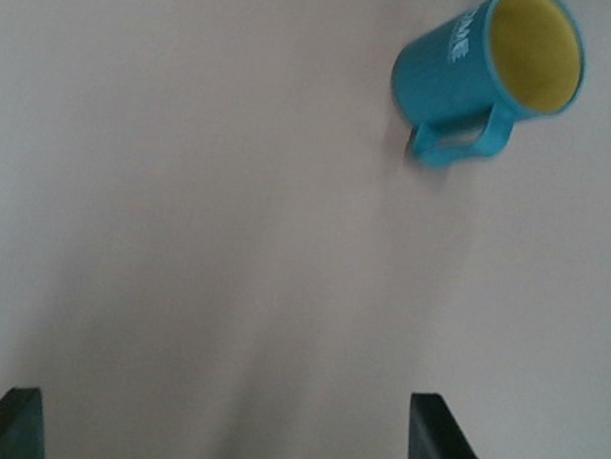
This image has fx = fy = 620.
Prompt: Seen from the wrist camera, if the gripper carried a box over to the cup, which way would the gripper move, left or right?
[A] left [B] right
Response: B

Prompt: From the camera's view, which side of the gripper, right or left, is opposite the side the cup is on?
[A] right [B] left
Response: B

